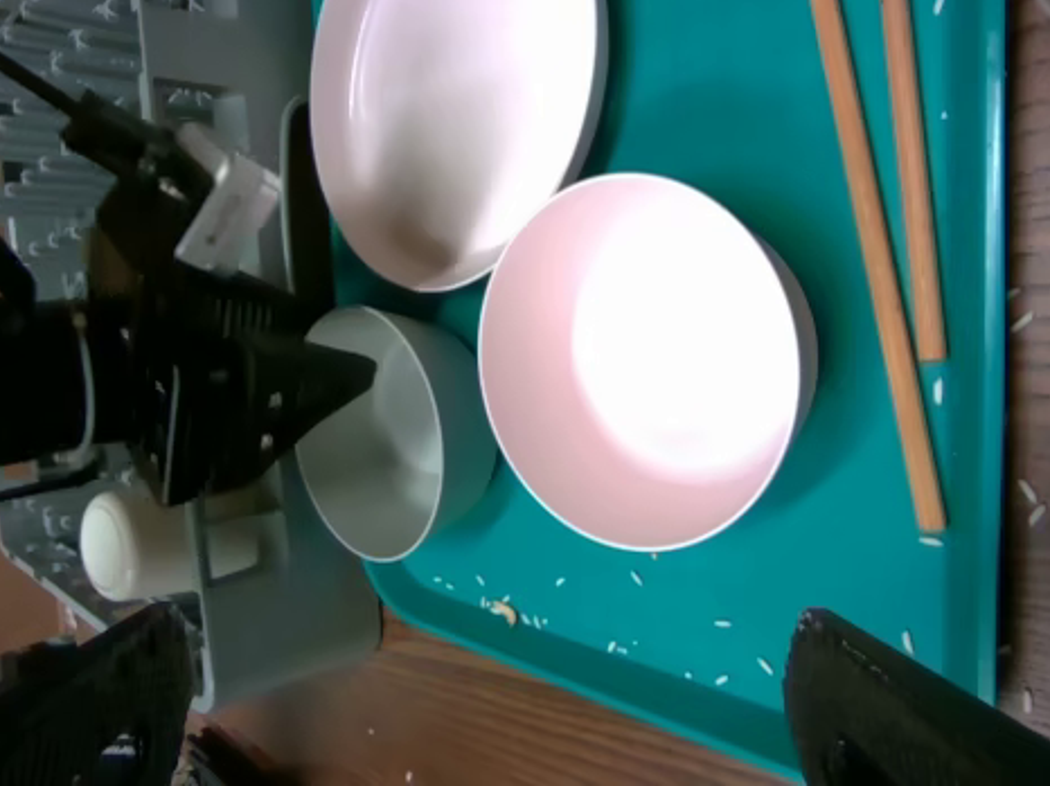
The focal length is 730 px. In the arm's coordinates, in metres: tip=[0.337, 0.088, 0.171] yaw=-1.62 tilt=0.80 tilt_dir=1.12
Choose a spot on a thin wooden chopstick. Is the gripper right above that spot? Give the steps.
Thin wooden chopstick: at (920, 460)
Spot straight below the gripper: (886, 435)
Offset right in the picture: about 0.011 m
Offset up in the picture: about -0.004 m
Picture right, in the arm's axes = (cos(yaw), sin(yaw)) = (cos(-1.62), sin(-1.62)) = (-0.049, -0.999)
Picture up, in the arm's axes = (-sin(yaw), cos(yaw)) = (0.999, -0.049)
Move = offset right * picture right + offset up * picture up = 0.011 * (-0.049, -0.999) + (-0.004) * (0.999, -0.049) = (-0.005, -0.011) m
New position = tip + move = (0.337, 0.088) + (-0.005, -0.011) = (0.332, 0.077) m
Distance to move = sqrt((-0.005)^2 + (-0.011)^2) = 0.012 m
Lined up (within 0.02 m)? 0.012 < 0.02, so yes
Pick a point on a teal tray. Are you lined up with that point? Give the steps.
Teal tray: at (719, 106)
Spot straight below the gripper: (886, 435)
Offset right in the picture: about -0.059 m
Offset up in the picture: about 0.104 m
Picture right, in the arm's axes = (cos(yaw), sin(yaw)) = (cos(-1.62), sin(-1.62)) = (-0.049, -0.999)
Picture up, in the arm's axes = (-sin(yaw), cos(yaw)) = (0.999, -0.049)
Move = offset right * picture right + offset up * picture up = -0.059 * (-0.049, -0.999) + 0.104 * (0.999, -0.049) = (0.107, 0.054) m
New position = tip + move = (0.337, 0.088) + (0.107, 0.054) = (0.444, 0.142) m
Distance to move = sqrt(0.107^2 + 0.054^2) = 0.120 m
Lined up (within 0.02 m)? 0.120 >= 0.02, so no
